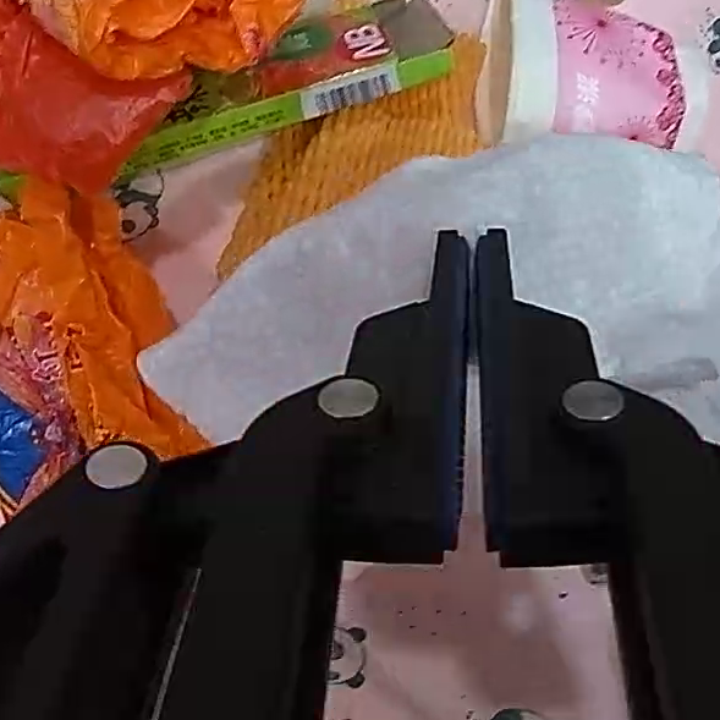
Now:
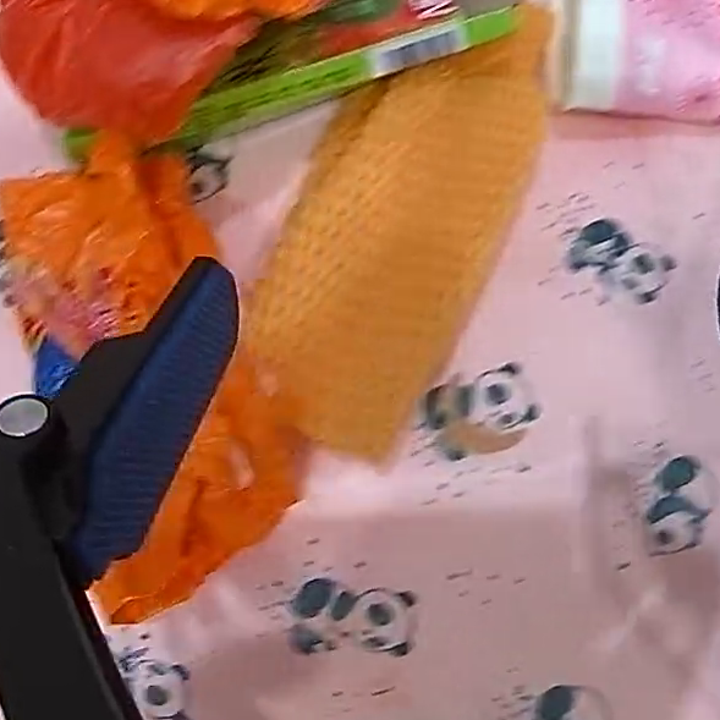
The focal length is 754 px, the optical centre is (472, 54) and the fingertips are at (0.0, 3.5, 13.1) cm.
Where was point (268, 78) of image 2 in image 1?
[200, 119]
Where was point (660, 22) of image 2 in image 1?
[595, 62]
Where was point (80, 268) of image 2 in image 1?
[17, 313]
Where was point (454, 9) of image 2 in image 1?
[387, 50]
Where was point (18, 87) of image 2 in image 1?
out of view
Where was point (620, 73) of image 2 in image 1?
[555, 115]
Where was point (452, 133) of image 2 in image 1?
[386, 177]
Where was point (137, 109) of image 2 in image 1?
[72, 165]
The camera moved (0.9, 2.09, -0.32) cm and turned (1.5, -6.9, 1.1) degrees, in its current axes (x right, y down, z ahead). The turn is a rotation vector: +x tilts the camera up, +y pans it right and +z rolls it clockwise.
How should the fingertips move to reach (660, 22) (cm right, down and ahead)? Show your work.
Same point in image 1: (595, 62)
Lens distortion: small
With the camera's turn undone = (595, 62) rotated by (-1.5, 6.9, -1.1) degrees = (691, 79)
Shift in y = 79 - 22 = 57 px
Pixels from centre = 79 - 54 = 25 px
Depth = (focal length * move down - pixels from centre * move ahead) / shift = (754 * 2.09 - 25 * (-0.32)) / 57 = (1575.86 - (-8)) / 57 = 1583.86 / 57 = 27.8 cm
Right of the camera = (x - centre x) * depth / focal length = (660 - 472) * 27.8 / 754 = 6.9 cm
Down from the camera = (y - centre y) * depth / focal length = (22 - 54) * 27.8 / 754 = -1.2 cm
Offset = (right, down, depth) - fingertips = (6.9, -1.2, 27.8) - (0.0, 3.5, 13.1) = (6.9, -4.7, 14.7) cm
Would the fingertips close on that exact spot? no
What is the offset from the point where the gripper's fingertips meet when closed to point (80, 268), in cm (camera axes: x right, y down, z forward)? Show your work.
Same point in image 1: (17, 313)
Lens distortion: too large to triangulate
Depth: about 21.1 cm
Right of the camera: about -12.6 cm
Down from the camera: about 6.8 cm
Offset = (right, down, depth) - fingertips = (-12.6, 6.8, 21.1) - (0.0, 3.5, 13.1) = (-12.6, 3.3, 8.0) cm
Would the fingertips close on that exact spot? no
